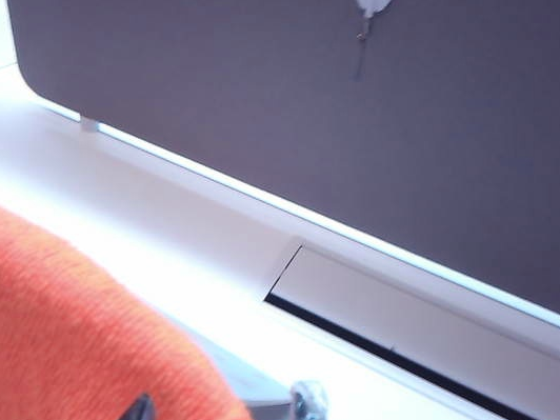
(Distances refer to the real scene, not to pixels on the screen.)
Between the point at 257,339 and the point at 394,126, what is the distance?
0.730 ft

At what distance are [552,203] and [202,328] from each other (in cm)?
31.4

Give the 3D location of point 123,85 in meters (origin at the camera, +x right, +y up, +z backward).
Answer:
(-0.176, 0.140, -0.539)

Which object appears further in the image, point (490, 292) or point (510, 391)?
point (490, 292)

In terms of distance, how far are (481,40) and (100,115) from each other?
426mm

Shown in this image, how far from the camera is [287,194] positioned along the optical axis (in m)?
0.52

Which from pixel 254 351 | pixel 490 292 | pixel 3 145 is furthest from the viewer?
pixel 3 145

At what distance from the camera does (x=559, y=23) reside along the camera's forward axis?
1.124 feet

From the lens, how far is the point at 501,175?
16.37 inches

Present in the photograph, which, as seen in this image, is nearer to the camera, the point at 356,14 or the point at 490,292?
the point at 356,14

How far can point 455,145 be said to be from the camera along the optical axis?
16.48 inches

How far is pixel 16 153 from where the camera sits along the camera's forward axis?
1.791 ft

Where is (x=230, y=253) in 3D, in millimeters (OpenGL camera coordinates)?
(-50, -44, -481)

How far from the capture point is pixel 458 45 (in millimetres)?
377

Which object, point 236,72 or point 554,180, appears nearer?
point 554,180

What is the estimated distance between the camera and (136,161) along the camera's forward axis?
57.8cm

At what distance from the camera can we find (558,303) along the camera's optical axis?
0.46 meters

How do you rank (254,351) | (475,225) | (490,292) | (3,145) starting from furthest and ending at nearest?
(3,145)
(490,292)
(475,225)
(254,351)

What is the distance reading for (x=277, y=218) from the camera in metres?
0.54

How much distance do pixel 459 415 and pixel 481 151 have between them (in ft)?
0.71

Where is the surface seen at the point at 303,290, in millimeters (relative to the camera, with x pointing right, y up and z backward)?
(23, -77, -458)

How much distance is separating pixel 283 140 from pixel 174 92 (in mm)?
133

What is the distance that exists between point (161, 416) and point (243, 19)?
1.318 ft
